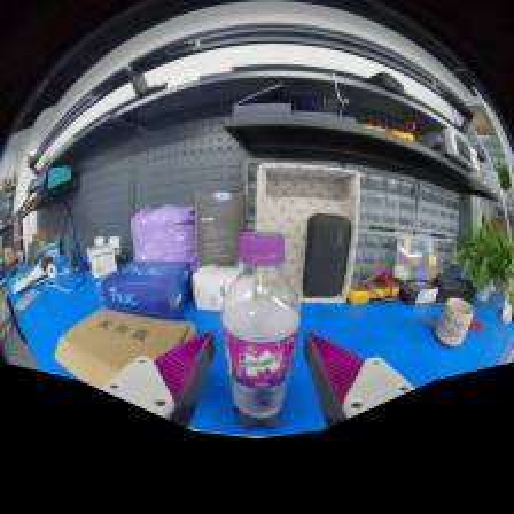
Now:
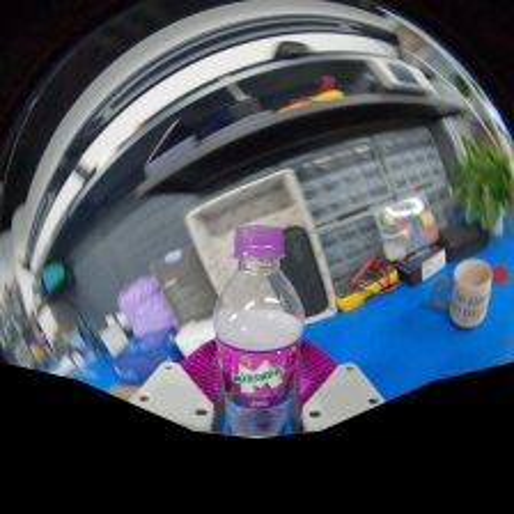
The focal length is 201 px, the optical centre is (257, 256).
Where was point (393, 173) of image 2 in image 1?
[421, 214]
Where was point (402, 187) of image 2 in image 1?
[423, 228]
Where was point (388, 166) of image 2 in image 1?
[420, 207]
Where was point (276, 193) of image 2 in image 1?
[334, 185]
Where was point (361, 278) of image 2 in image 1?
[371, 282]
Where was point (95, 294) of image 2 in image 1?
[94, 209]
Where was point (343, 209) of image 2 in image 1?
[375, 222]
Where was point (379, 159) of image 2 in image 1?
[416, 199]
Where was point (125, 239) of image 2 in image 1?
[156, 165]
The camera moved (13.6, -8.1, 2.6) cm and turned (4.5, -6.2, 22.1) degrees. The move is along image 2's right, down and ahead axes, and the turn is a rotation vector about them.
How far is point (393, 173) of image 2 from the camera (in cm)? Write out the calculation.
In image 1: (421, 214)
Lens distortion: too large to triangulate
Depth by eye ≈ 42.1 cm
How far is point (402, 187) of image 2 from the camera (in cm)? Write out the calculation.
In image 1: (423, 228)
Lens distortion: too large to triangulate
Depth by eye ≈ 42.7 cm
